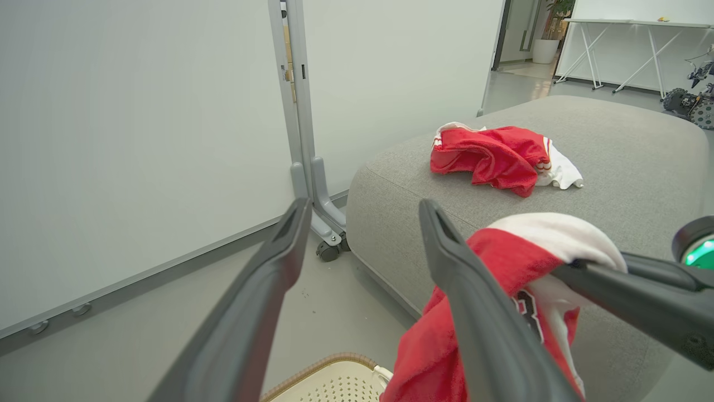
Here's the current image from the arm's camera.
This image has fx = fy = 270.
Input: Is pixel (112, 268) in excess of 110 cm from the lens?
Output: no
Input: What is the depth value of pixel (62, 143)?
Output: 46.6 cm or so.
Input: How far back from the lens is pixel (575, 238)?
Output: Its depth is about 11.1 cm.
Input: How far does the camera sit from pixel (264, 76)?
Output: Somewhere near 64.8 cm.
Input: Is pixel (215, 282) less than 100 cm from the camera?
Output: yes
